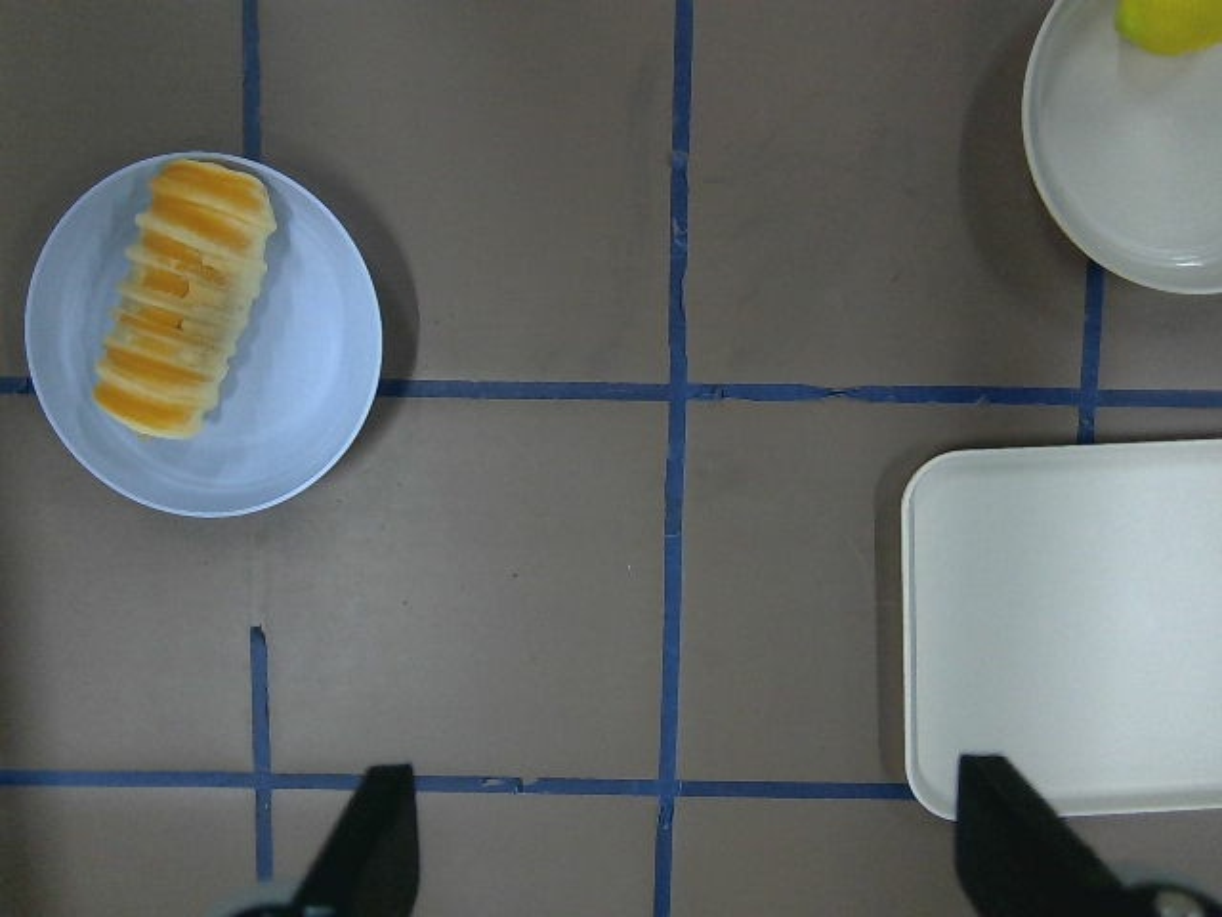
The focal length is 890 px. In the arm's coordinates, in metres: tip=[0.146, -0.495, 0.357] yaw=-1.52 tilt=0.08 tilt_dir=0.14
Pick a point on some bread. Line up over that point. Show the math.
Bread: pixel (188, 291)
Spot straight below the gripper: (642, 535)
Gap right in the picture ≈ -0.239 m
Gap up in the picture ≈ 0.140 m
Picture right, in the arm's axes = (cos(yaw), sin(yaw)) = (cos(-1.52), sin(-1.52)) = (0.051, -0.999)
Picture up, in the arm's axes = (-sin(yaw), cos(yaw)) = (0.999, 0.051)
Move = gap right × picture right + gap up × picture up = -0.239 × (0.051, -0.999) + 0.140 × (0.999, 0.051) = (0.128, 0.246) m
New position = tip + move = (0.146, -0.495) + (0.128, 0.246) = (0.274, -0.249) m
Length of the move = √(0.128² + 0.246²) = 0.277 m
Lined up already (within 0.02 m)? 0.277 ≥ 0.02, so no
